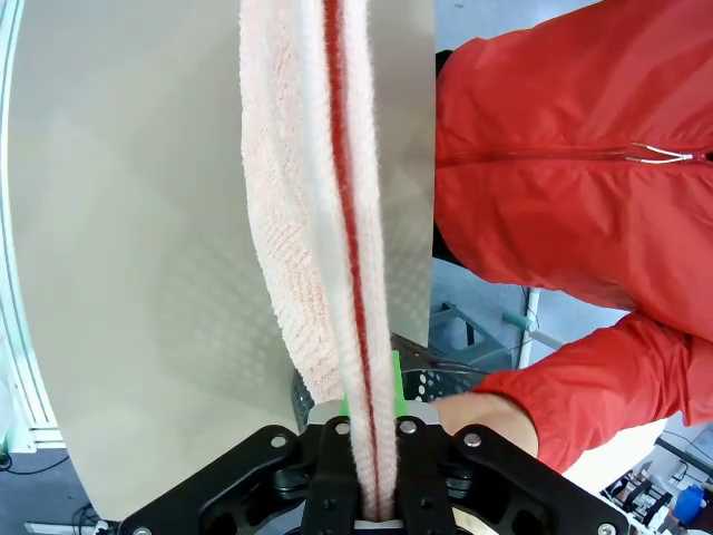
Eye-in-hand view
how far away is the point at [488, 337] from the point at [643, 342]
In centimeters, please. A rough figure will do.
121 cm.
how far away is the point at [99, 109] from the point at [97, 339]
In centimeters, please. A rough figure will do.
30 cm.
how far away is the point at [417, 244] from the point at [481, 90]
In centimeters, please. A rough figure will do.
24 cm.
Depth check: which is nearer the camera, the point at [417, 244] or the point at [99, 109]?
The point at [99, 109].
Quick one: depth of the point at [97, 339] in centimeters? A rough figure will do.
45 cm.
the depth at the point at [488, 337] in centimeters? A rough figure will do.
154 cm.
